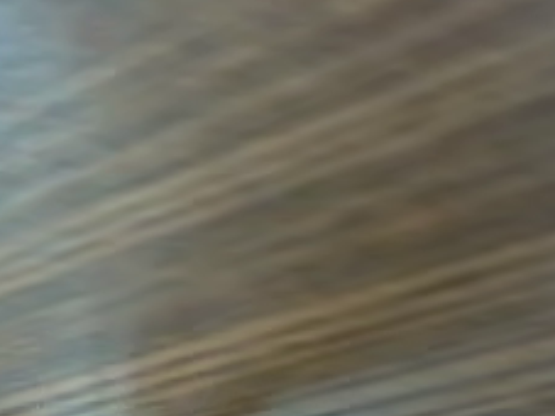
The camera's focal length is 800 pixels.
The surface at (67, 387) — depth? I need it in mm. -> 100 millimetres
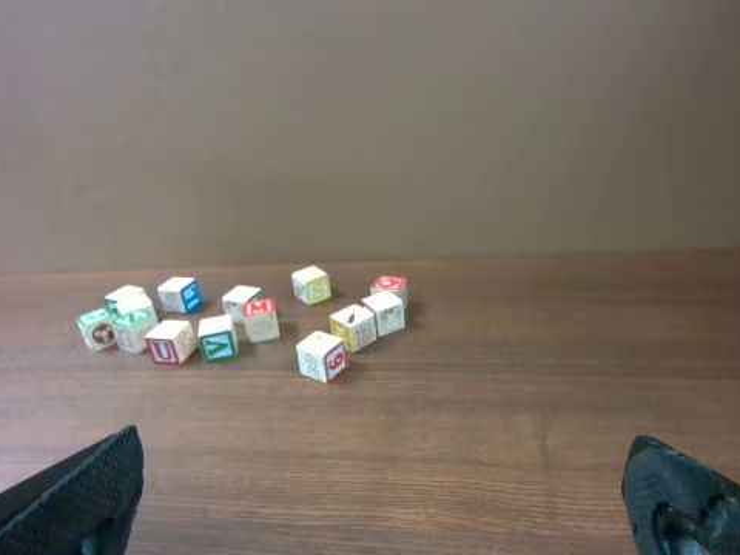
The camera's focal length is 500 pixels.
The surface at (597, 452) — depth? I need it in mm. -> 325 millimetres
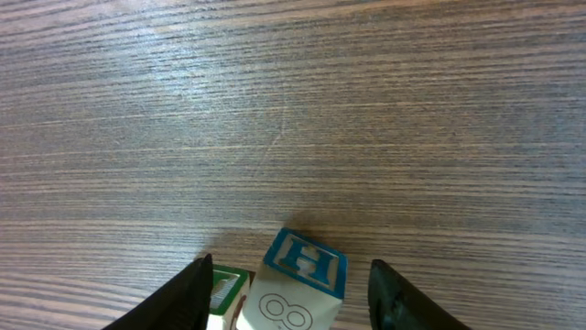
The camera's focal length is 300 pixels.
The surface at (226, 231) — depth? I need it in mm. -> 134 millimetres
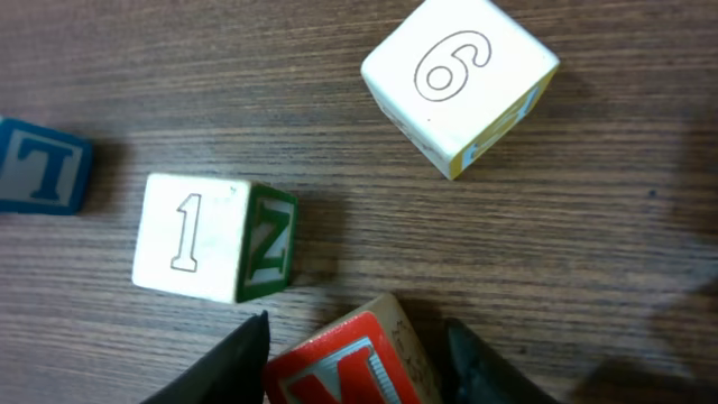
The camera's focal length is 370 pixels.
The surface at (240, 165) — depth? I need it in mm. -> 128 millimetres
